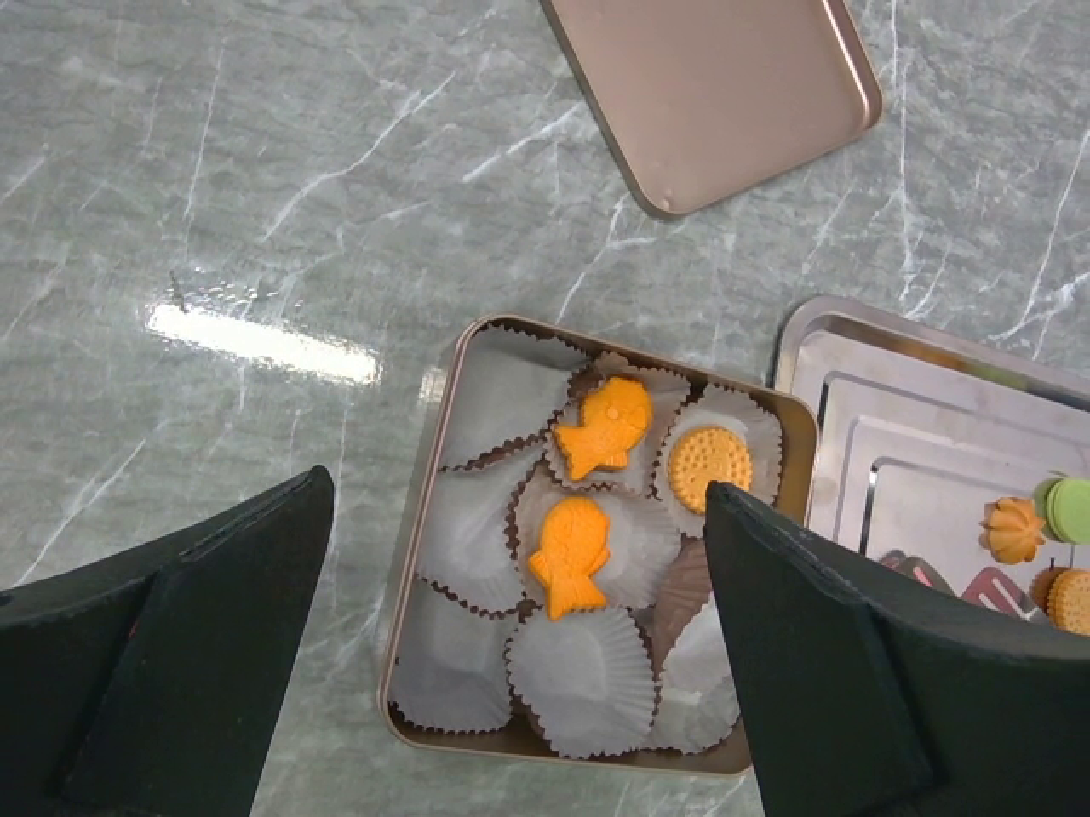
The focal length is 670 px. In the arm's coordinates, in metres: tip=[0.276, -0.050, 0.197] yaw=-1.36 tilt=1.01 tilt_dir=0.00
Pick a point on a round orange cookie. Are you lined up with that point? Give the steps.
Round orange cookie: at (709, 455)
Where the gripper would land if lowered straight down: (425, 485)
Gap right in the image ~ 0.155 m
Gap up in the image ~ 0.017 m
Image right, in the arm's axes = (cos(yaw), sin(yaw)) = (cos(-1.36), sin(-1.36)) = (0.209, -0.978)
Image up, in the arm's axes = (-sin(yaw), cos(yaw)) = (0.978, 0.209)
Move = gap right * image right + gap up * image up = 0.155 * (0.209, -0.978) + 0.017 * (0.978, 0.209) = (0.049, -0.148) m
Goal = tip + move = (0.276, -0.050) + (0.049, -0.148) = (0.325, -0.198) m
Length of the move = sqrt(0.049**2 + (-0.148)**2) = 0.156 m
Lined up (within 0.02 m)? 0.156 >= 0.02, so no
